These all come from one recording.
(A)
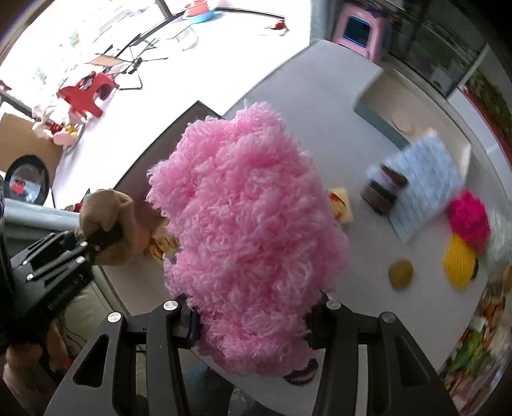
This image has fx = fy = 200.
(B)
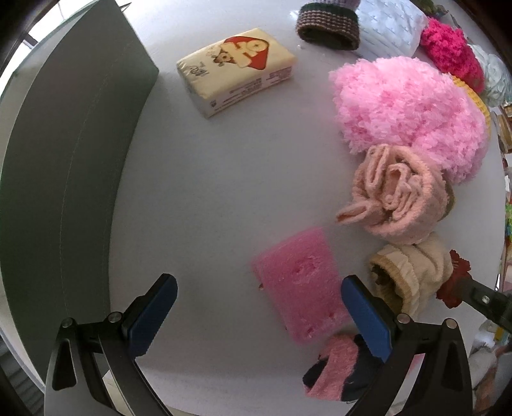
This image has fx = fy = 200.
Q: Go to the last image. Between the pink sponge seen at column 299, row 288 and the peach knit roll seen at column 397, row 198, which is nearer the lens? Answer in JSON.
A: {"answer": "peach knit roll"}
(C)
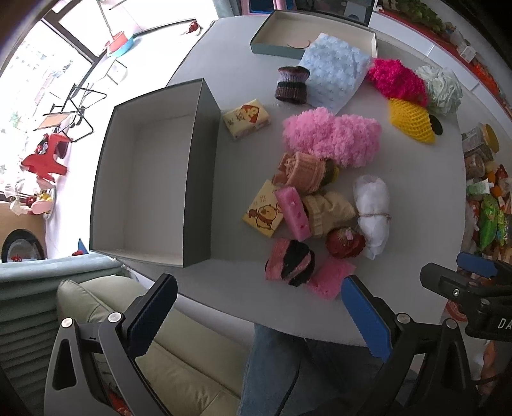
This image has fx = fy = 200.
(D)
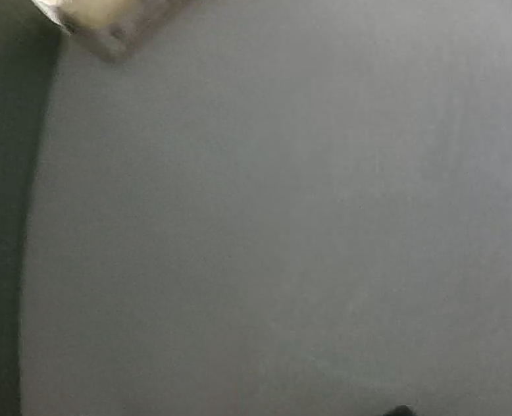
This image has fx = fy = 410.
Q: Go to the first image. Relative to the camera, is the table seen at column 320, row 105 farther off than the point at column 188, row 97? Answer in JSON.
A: {"answer": false}
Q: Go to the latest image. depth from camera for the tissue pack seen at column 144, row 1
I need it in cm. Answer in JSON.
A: {"answer_cm": 11.1}
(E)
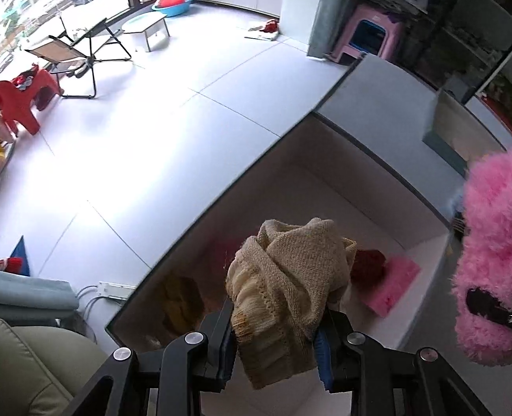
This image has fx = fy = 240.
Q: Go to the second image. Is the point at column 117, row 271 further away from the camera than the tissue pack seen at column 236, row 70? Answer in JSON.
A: {"answer": true}
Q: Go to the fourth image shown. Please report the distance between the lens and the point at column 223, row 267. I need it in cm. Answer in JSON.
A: {"answer_cm": 9.7}
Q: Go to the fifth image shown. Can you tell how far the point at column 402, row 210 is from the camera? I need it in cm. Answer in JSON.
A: {"answer_cm": 22.5}
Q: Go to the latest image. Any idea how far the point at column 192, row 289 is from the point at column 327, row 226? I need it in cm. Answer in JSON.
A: {"answer_cm": 13.8}
